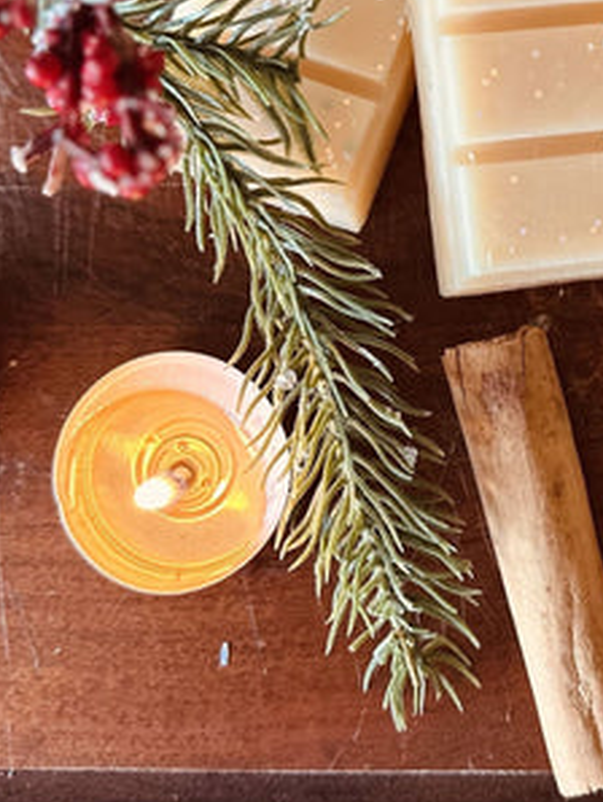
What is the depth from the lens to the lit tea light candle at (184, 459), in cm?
39.7
